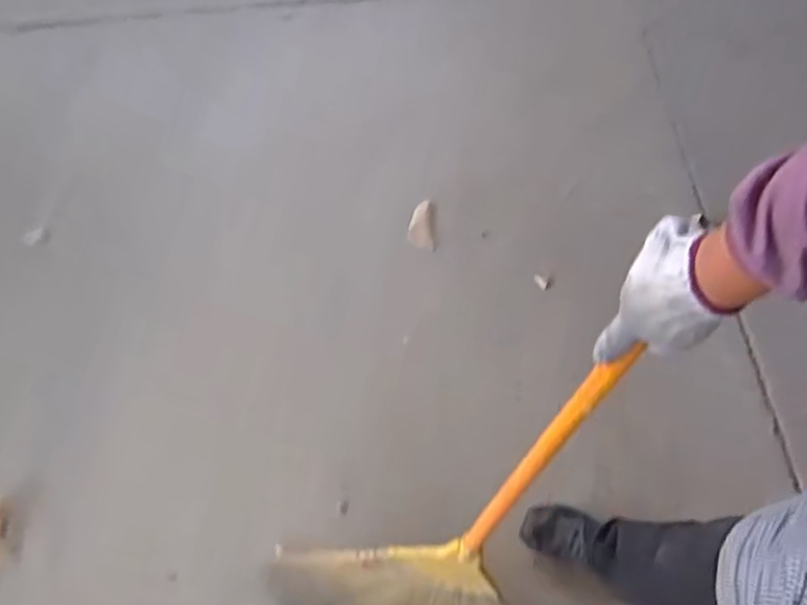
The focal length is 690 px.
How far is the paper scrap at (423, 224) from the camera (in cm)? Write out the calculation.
Edge pixels: (427, 198), (429, 250)
Real size ≈ 12.0 cm
Size in the image = √((429 − 427)² + (250 − 198)²) = 52 px
Depth = focal length × real size / size in the image = 690 × 12.0 / 52 = 159.2 cm
